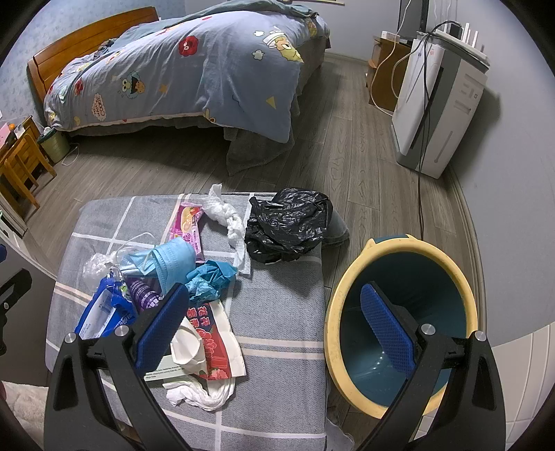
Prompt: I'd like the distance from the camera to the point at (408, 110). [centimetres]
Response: 68 cm

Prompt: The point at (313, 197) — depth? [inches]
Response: 13 in

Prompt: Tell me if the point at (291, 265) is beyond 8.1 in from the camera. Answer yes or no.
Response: yes

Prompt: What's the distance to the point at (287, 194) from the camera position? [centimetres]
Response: 34 cm

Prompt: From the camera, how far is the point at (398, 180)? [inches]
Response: 29 in

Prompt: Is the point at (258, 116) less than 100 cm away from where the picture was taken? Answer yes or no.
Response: yes

